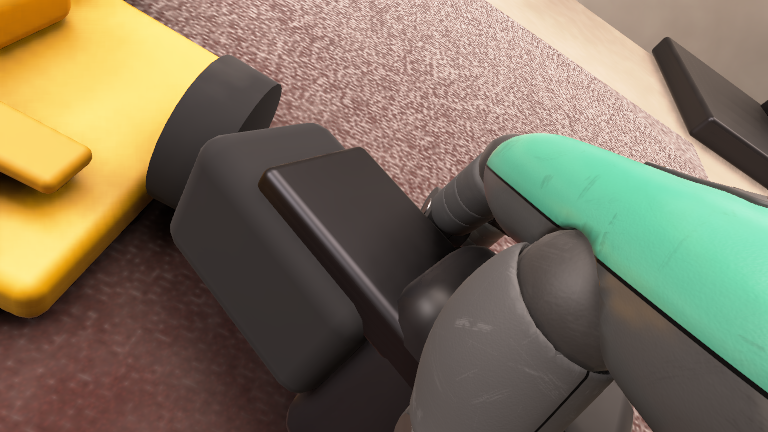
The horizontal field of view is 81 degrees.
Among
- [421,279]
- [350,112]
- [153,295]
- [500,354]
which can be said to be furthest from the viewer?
[350,112]

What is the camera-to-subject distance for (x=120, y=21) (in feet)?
0.93

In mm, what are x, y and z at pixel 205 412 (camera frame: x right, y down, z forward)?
(-81, 89, 205)

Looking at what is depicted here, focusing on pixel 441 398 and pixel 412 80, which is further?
pixel 412 80

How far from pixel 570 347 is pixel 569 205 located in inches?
1.21

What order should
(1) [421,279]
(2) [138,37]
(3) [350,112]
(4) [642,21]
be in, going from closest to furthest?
(1) [421,279] < (2) [138,37] < (3) [350,112] < (4) [642,21]

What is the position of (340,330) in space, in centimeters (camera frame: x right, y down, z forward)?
(-1.5, 3.9, 15.4)

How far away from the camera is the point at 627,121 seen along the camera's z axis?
28.54 inches

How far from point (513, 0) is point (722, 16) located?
1.37 m

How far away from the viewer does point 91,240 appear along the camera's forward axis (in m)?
0.20

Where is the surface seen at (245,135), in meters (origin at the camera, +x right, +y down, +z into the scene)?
(-0.055, -0.032, 0.180)

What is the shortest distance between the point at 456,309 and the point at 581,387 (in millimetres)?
30

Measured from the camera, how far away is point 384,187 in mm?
193

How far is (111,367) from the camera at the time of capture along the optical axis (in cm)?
19.8

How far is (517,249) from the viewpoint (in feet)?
0.34

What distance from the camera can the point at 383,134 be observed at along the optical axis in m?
0.39

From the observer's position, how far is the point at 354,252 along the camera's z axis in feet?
0.51

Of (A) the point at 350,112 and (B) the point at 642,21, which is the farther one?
(B) the point at 642,21

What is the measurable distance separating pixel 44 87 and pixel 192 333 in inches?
5.79

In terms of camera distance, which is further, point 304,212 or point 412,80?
point 412,80

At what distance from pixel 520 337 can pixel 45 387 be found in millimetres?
193

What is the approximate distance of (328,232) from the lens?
156 mm

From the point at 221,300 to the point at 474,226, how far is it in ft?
0.36
